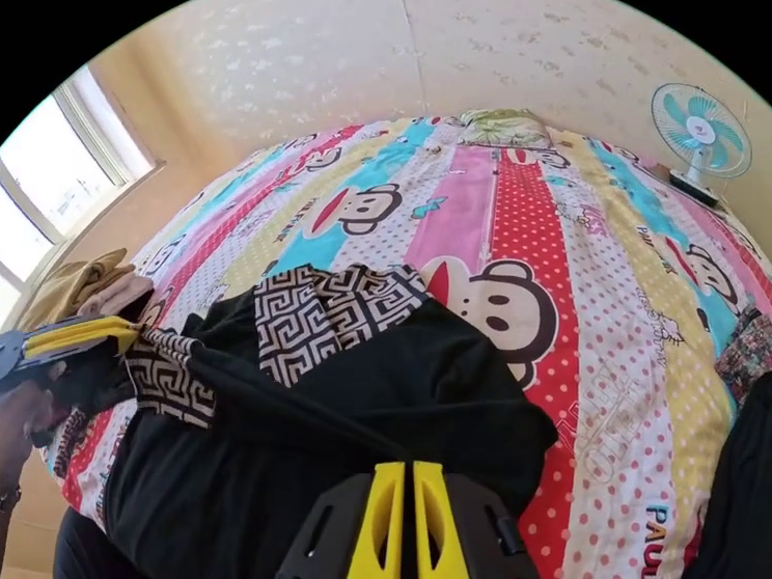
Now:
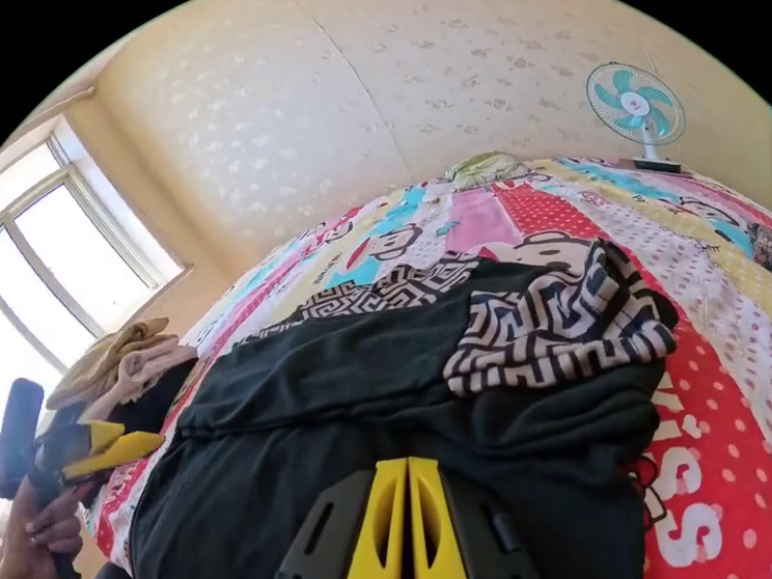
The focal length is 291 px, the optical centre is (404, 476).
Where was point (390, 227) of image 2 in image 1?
[373, 180]
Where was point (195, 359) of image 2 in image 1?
[151, 292]
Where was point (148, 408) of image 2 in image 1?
[105, 354]
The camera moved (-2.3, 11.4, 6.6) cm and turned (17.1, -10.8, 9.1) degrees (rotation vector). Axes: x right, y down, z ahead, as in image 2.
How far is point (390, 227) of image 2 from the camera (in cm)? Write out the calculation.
Same point in image 1: (373, 180)
Lens distortion: too large to triangulate
Depth: about 53.0 cm
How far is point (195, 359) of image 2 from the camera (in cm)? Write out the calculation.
Same point in image 1: (151, 292)
Lens distortion: too large to triangulate
Depth: about 59.0 cm
